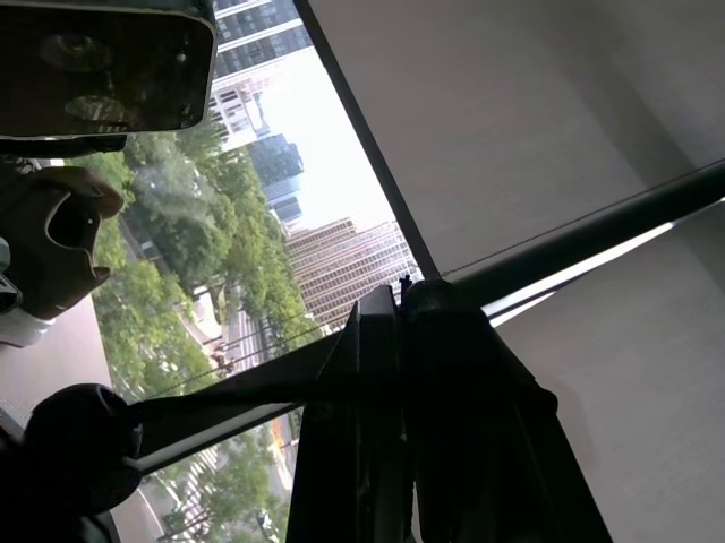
Question: Which object has the greater depth, point (622, 471) or point (574, 46)? Answer in a sentence.
Answer: Of the two, point (622, 471) and point (574, 46), the farther is point (574, 46).

Question: Depth check: is point (418, 325) in front of point (78, 205) from the camera's point of view? (Y/N)
Answer: Y

Question: Where along the depth axis is point (706, 507), counting from the camera? A rough figure will do. Answer in a sentence.
Answer: From the viewpoint of this photo, point (706, 507) is 61 centimeters away.

Question: what is distance of point (633, 424) to the camera
A rough figure will do. Answer in a sentence.
Answer: Point (633, 424) sits 64 centimeters from the camera.

